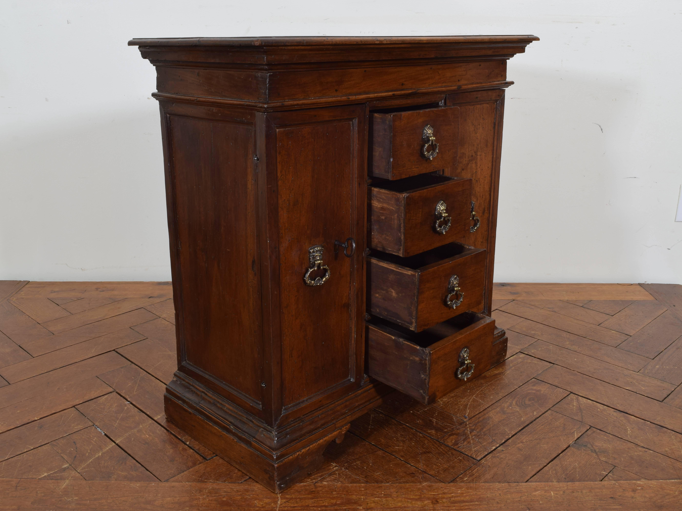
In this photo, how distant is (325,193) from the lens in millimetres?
1219

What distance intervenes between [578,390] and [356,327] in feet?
2.17

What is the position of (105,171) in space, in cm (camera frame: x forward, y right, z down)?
(229, -84, -30)

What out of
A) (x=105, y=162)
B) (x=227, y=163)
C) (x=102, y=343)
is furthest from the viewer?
(x=105, y=162)

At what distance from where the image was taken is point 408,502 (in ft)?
4.07

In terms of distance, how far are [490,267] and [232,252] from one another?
0.80 meters

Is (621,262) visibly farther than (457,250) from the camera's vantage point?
Yes

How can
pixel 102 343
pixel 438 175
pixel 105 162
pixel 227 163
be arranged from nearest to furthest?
pixel 227 163 → pixel 438 175 → pixel 102 343 → pixel 105 162

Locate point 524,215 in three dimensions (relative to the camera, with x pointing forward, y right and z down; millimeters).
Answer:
(2378, 673, -148)

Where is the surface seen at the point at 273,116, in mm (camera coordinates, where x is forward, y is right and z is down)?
(1094, -114, -235)

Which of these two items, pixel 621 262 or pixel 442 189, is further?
pixel 621 262

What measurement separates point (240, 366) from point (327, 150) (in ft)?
1.57

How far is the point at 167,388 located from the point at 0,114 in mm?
1337

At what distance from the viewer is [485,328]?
1.50 m

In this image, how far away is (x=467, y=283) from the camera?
142 cm

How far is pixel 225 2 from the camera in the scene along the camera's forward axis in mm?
2139

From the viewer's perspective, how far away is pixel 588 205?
7.76 feet

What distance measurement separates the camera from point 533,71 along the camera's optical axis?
2221 millimetres

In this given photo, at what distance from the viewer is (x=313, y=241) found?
4.03 ft

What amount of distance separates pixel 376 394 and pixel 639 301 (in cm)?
124

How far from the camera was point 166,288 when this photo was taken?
2338 mm

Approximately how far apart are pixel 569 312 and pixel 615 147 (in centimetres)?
62

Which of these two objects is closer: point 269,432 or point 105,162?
point 269,432
